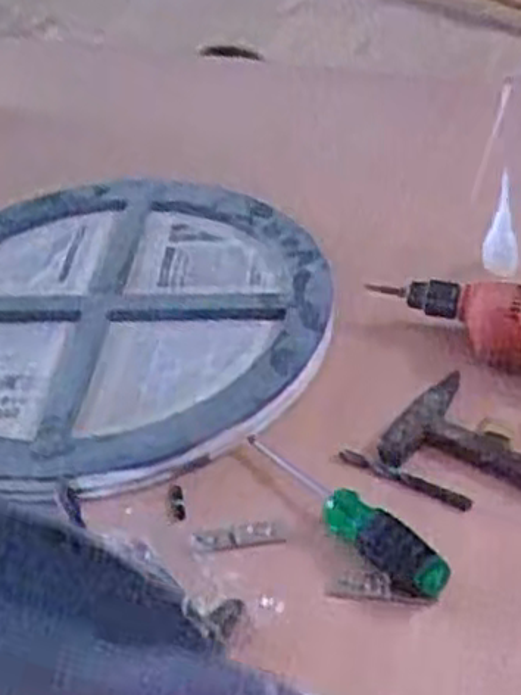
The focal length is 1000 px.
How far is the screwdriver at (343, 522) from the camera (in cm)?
72.9
